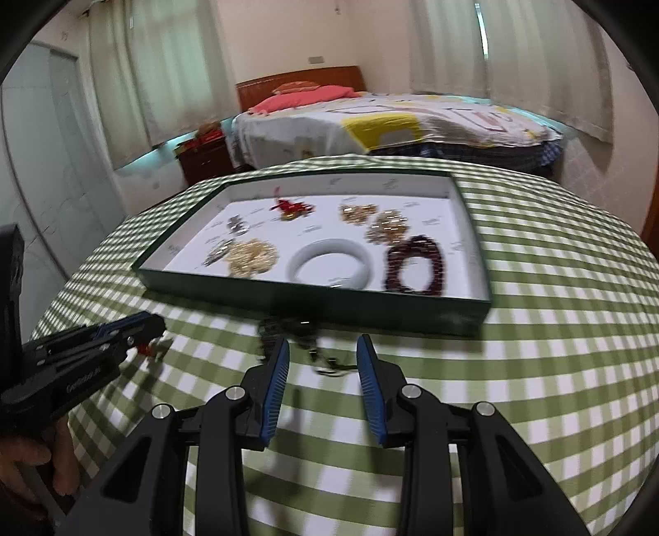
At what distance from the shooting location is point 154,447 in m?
0.048

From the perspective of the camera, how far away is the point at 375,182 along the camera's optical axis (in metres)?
0.298

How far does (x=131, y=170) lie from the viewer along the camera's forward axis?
178.2 cm

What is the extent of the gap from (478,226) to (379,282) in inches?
5.65

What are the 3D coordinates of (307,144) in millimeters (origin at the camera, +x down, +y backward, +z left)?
(-405, -664, 40)

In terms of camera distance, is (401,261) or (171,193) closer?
(401,261)

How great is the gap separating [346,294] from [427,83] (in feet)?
7.241

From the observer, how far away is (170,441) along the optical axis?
54 mm

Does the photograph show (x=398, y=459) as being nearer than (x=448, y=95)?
Yes

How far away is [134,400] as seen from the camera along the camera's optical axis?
14.2 cm

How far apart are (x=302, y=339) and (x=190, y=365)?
0.291 ft

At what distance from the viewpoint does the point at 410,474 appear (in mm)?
41

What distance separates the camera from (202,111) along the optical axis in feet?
5.756

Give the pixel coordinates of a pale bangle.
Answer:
(332, 264)

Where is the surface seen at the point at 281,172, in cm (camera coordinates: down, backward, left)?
(-21.1, -44.5, 7.6)

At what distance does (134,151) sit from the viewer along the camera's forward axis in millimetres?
1627

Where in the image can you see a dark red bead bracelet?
(415,266)

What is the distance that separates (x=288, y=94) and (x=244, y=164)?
80.0 cm

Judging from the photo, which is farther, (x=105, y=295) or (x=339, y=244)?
(x=105, y=295)
